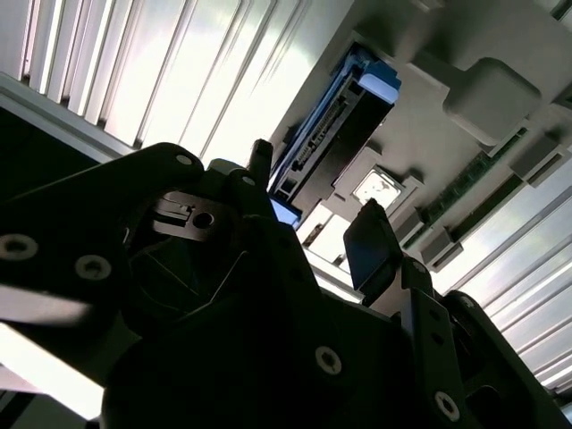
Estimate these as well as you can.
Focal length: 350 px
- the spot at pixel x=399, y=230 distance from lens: 0.334 m
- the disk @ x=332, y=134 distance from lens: 0.161 m
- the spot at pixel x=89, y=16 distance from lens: 0.301 m
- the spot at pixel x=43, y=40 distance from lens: 0.317 m
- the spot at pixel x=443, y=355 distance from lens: 0.081 m
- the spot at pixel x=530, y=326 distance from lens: 0.389 m
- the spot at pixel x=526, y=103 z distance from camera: 0.151 m
